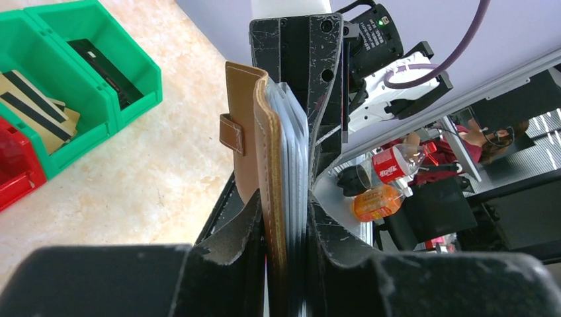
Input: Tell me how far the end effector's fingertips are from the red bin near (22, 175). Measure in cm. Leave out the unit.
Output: 34.2
